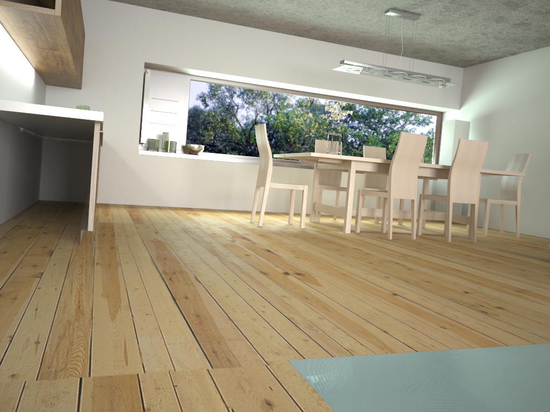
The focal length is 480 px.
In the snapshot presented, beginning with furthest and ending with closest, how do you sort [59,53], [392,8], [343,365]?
1. [392,8]
2. [59,53]
3. [343,365]

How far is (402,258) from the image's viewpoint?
3369 mm

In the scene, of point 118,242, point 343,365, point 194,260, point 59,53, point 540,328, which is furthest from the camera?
point 59,53

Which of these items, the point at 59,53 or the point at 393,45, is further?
the point at 393,45

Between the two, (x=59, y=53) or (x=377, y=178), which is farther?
(x=377, y=178)

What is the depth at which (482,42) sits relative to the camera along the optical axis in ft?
20.2

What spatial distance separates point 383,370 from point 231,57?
5517 mm

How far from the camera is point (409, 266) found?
308 cm

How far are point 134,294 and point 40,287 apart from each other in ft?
1.22

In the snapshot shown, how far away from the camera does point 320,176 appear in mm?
6074

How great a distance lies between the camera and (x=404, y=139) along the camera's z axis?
14.6ft

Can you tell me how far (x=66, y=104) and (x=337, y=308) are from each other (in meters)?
4.84

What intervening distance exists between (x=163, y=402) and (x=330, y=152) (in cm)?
420

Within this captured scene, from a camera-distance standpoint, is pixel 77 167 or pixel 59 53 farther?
pixel 77 167

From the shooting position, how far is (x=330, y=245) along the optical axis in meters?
3.72

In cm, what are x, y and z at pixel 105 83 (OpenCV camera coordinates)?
(-206, -131, 577)

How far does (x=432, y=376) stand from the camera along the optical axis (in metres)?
1.32

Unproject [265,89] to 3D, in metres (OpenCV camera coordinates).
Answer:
(-0.14, -1.47, 6.88)

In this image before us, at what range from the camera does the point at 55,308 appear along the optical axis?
1643 mm

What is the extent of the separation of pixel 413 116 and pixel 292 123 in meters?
2.15

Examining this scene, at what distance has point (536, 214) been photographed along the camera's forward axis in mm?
6132

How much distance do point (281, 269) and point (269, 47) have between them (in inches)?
177

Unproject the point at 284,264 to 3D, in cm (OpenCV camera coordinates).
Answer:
(6, 43, 279)
